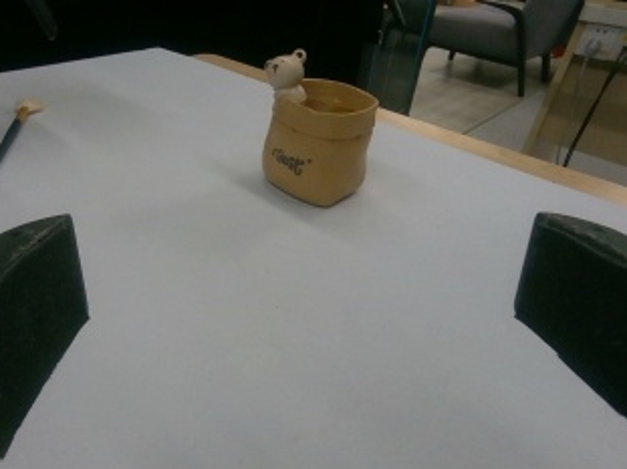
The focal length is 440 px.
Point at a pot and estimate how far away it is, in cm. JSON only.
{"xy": [317, 139], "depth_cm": 31.4}
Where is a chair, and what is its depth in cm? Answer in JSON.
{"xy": [498, 25], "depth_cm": 278.7}
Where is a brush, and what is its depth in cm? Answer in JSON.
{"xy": [9, 135], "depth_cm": 41.1}
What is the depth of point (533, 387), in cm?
21.9
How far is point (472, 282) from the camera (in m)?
0.282
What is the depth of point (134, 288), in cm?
26.1
